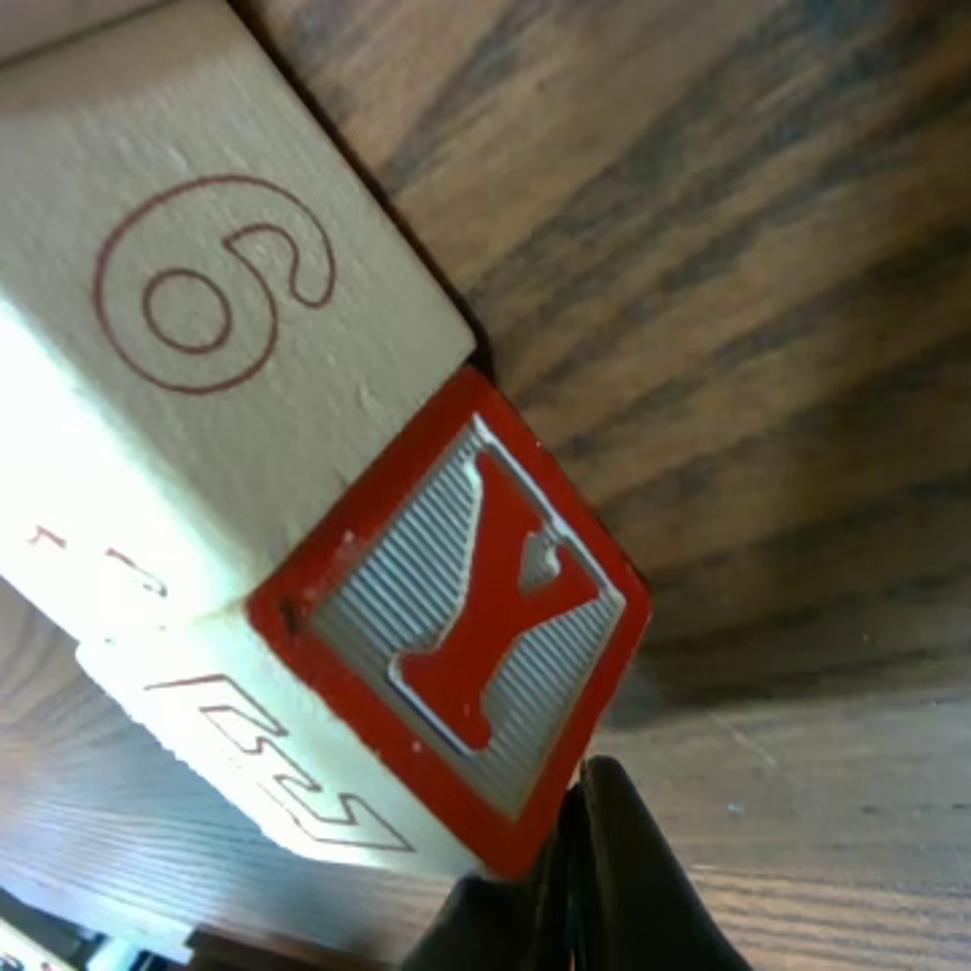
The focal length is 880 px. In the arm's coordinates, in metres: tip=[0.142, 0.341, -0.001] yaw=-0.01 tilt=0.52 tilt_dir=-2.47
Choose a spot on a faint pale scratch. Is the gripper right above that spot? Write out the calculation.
Faint pale scratch: pixel (721, 724)
Where the gripper would land: (604, 721)
Error right in the image ≈ 0.014 m
Error up in the image ≈ 0.008 m
Image right, in the arm's axes = (cos(yaw), sin(yaw)) = (cos(-0.01), sin(-0.01)) = (1.000, -0.010)
Image up, in the arm's axes = (-sin(yaw), cos(yaw)) = (0.010, 1.000)
Move = error right · image right + error up · image up = 0.014 · (1.000, -0.010) + 0.008 · (0.010, 1.000) = (0.014, 0.008) m
Goal = tip + move = (0.142, 0.341) + (0.014, 0.008) = (0.156, 0.349) m
Distance to move = √(0.014² + 0.008²) = 0.016 m
Lined up (within 0.02 m)? 0.016 < 0.02, so yes
